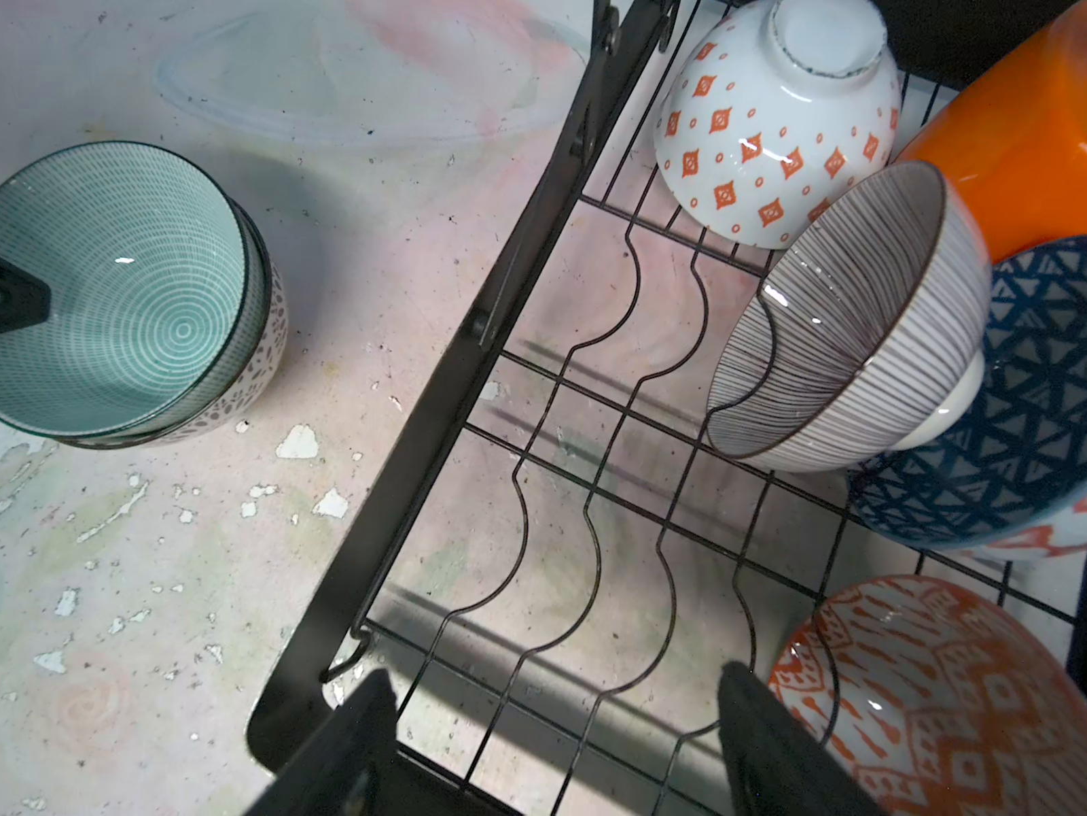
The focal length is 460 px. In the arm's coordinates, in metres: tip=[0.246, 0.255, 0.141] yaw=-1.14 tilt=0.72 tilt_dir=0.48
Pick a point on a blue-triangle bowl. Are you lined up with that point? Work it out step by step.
Blue-triangle bowl: at (1074, 395)
Going straight down, the gripper lands at: (557, 613)
Offset right in the picture: about 0.207 m
Offset up in the picture: about 0.082 m
Picture right, in the arm's axes = (cos(yaw), sin(yaw)) = (cos(-1.14), sin(-1.14)) = (0.418, -0.909)
Picture up, in the arm's axes = (-sin(yaw), cos(yaw)) = (0.909, 0.418)
Move = offset right * picture right + offset up * picture up = 0.207 * (0.418, -0.909) + 0.082 * (0.909, 0.418) = (0.161, -0.154) m
Goal = tip + move = (0.246, 0.255) + (0.161, -0.154) = (0.407, 0.101) m
Distance to move = sqrt(0.161^2 + (-0.154)^2) = 0.223 m
Lined up (within 0.02 m)? 0.223 >= 0.02, so no
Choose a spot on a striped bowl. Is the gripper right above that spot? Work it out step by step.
Striped bowl: at (854, 318)
Going straight down, the gripper lands at: (557, 613)
Offset right in the picture: about 0.130 m
Offset up in the picture: about 0.117 m
Picture right, in the arm's axes = (cos(yaw), sin(yaw)) = (cos(-1.14), sin(-1.14)) = (0.418, -0.909)
Picture up, in the arm's axes = (-sin(yaw), cos(yaw)) = (0.909, 0.418)
Move = offset right * picture right + offset up * picture up = 0.130 * (0.418, -0.909) + 0.117 * (0.909, 0.418) = (0.161, -0.069) m
Goal = tip + move = (0.246, 0.255) + (0.161, -0.069) = (0.407, 0.186) m
Distance to move = sqrt(0.161^2 + (-0.069)^2) = 0.175 m
Lined up (within 0.02 m)? 0.175 >= 0.02, so no
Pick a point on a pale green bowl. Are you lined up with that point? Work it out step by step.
Pale green bowl: at (99, 296)
Going straight down, the gripper lands at: (557, 613)
Offset right in the picture: about -0.206 m
Offset up in the picture: about 0.131 m
Picture right, in the arm's axes = (cos(yaw), sin(yaw)) = (cos(-1.14), sin(-1.14)) = (0.418, -0.909)
Picture up, in the arm's axes = (-sin(yaw), cos(yaw)) = (0.909, 0.418)
Move = offset right * picture right + offset up * picture up = -0.206 * (0.418, -0.909) + 0.131 * (0.909, 0.418) = (0.033, 0.242) m
Goal = tip + move = (0.246, 0.255) + (0.033, 0.242) = (0.279, 0.497) m
Distance to move = sqrt(0.033^2 + 0.242^2) = 0.244 m
Lined up (within 0.02 m)? 0.244 >= 0.02, so no
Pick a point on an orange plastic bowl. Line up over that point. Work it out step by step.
Orange plastic bowl: at (1074, 120)
Going straight down, the gripper lands at: (557, 613)
Offset right in the picture: about 0.180 m
Offset up in the picture: about 0.161 m
Picture right, in the arm's axes = (cos(yaw), sin(yaw)) = (cos(-1.14), sin(-1.14)) = (0.418, -0.909)
Picture up, in the arm's axes = (-sin(yaw), cos(yaw)) = (0.909, 0.418)
Move = offset right * picture right + offset up * picture up = 0.180 * (0.418, -0.909) + 0.161 * (0.909, 0.418) = (0.222, -0.096) m
Goal = tip + move = (0.246, 0.255) + (0.222, -0.096) = (0.468, 0.159) m
Distance to move = sqrt(0.222^2 + (-0.096)^2) = 0.242 m
Lined up already (within 0.02 m)? 0.242 >= 0.02, so no
